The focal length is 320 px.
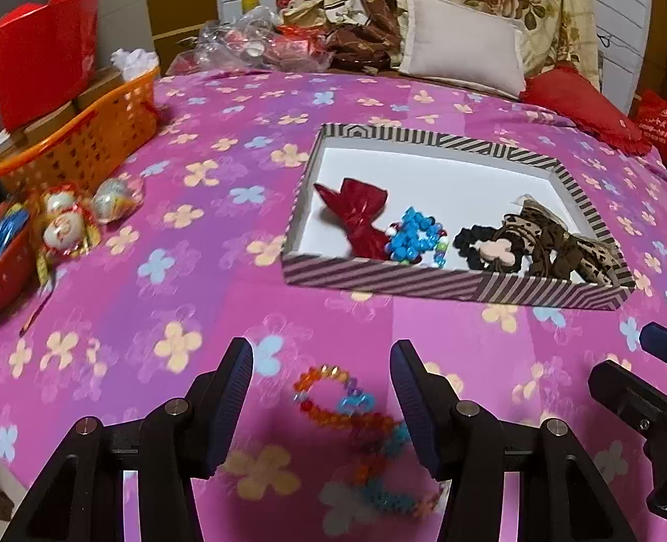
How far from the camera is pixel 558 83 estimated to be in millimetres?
649

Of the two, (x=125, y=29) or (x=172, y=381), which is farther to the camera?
(x=125, y=29)

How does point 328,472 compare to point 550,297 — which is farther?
point 550,297

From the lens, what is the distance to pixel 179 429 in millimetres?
68

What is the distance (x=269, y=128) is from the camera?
441 millimetres

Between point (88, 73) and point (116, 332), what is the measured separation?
1.338ft

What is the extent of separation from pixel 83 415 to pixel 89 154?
33.6 centimetres

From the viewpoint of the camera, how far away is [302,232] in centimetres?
27.9

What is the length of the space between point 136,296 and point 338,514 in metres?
0.231

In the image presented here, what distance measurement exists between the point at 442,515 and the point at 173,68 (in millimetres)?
1140

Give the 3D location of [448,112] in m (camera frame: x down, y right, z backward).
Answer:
(-0.282, 0.209, -0.497)

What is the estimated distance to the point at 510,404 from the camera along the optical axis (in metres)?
0.182

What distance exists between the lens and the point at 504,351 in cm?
21.0

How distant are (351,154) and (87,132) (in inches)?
13.94

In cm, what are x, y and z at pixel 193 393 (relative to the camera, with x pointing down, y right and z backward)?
(3.7, -4.1, -8.4)

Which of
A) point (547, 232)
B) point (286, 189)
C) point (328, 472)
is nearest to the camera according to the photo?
point (328, 472)

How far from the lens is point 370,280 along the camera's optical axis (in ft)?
0.755

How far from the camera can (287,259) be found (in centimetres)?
22.4

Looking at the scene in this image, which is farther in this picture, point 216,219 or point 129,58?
point 129,58

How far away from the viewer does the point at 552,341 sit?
0.696 ft

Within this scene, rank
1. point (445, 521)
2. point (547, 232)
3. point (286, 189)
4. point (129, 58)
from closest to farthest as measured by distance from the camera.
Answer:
point (445, 521) → point (547, 232) → point (286, 189) → point (129, 58)

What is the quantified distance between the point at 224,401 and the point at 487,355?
0.191 meters

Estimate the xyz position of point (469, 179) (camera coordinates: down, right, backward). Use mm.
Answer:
(-110, 166, -351)
